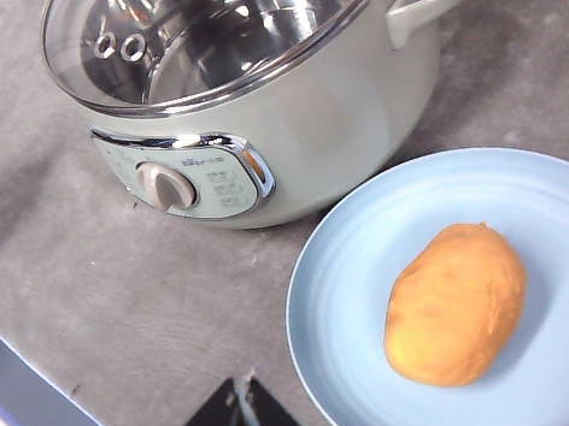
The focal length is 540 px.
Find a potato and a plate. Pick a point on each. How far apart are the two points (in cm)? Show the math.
Potato: at (455, 307), depth ≈ 26.4 cm
Plate: at (533, 424), depth ≈ 27.7 cm
Difference across the image ≈ 7.4 cm
Depth difference = 27.7 - 26.4 = 1.3 cm
Distance = √(difference across the image² + depth difference²) = √(7.4² + 1.3²) = 7.5 cm
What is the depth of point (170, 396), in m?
0.366
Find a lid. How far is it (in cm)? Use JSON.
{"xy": [128, 57], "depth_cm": 39.9}
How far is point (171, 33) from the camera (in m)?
0.424
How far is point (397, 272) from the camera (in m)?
0.340
